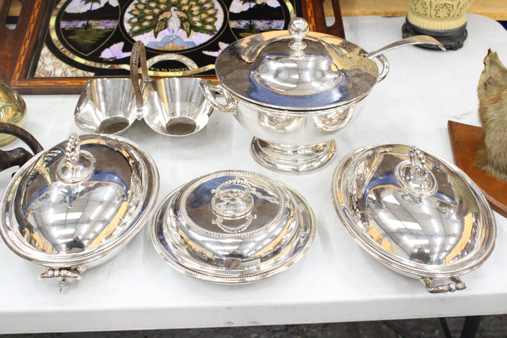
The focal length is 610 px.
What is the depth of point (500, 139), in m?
1.082
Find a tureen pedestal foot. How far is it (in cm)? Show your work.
Location: (293, 156)
Edges: (252, 154), (331, 157)
Size in pixels = √((331 − 252)² + (157 − 154)²) = 79 px
Actual size ≈ 15.8 cm
Distance = focal length × actual size / size in pixels = 610 × 15.8 / 79 = 122.0 cm
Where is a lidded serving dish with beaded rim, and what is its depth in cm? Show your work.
Location: (233, 227)
Edges: (151, 230), (314, 224)
Size in pixels = √((314 − 151)² + (230 − 224)²) = 163 px
Actual size ≈ 26.8 cm
Distance = focal length × actual size / size in pixels = 610 × 26.8 / 163 = 100.3 cm
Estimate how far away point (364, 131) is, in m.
1.310
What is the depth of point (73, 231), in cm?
99.2
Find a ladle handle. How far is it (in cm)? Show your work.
Location: (407, 43)
Edges: (366, 55), (435, 39)
Size in pixels = √((435 − 366)² + (55 − 39)²) = 71 px
Actual size ≈ 12.7 cm
Distance = focal length × actual size / size in pixels = 610 × 12.7 / 71 = 109.1 cm
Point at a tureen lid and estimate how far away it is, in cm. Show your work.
Location: (296, 69)
Edges: (215, 65), (376, 74)
Size in pixels = √((376 − 215)² + (74 − 65)²) = 161 px
Actual size ≈ 28.4 cm
Distance = focal length × actual size / size in pixels = 610 × 28.4 / 161 = 107.6 cm
